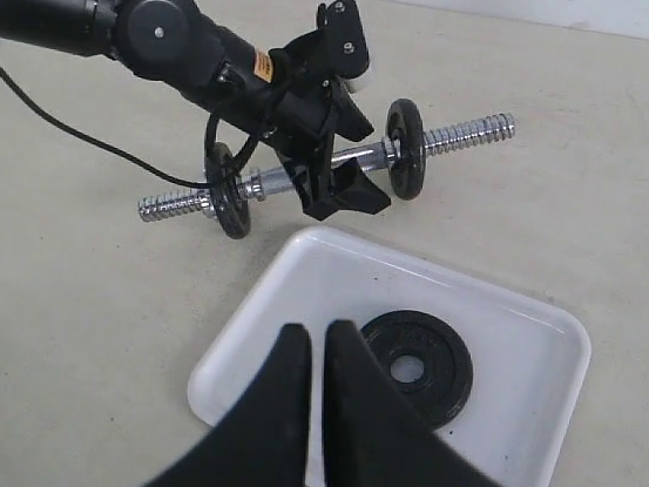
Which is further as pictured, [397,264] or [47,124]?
[47,124]

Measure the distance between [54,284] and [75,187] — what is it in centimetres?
13.5

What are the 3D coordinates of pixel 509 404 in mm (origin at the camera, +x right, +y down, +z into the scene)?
(129, 112, 415)

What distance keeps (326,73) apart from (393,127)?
13.0 centimetres

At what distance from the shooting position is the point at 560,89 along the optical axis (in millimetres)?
597

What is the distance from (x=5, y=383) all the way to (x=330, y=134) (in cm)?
35.6

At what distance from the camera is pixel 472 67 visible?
0.646 m

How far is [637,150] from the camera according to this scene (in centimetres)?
52.9

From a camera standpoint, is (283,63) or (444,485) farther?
(283,63)

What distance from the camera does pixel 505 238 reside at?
500 mm

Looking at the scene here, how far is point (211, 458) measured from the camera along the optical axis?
7.1 centimetres

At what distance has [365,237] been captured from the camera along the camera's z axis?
531 mm

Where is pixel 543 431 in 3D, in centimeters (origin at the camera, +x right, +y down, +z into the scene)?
(14.6, 12.5, 39.9)

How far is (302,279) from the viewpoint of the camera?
51.6cm

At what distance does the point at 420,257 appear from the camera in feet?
1.660

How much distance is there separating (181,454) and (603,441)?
294 mm

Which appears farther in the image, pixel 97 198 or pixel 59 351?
pixel 97 198
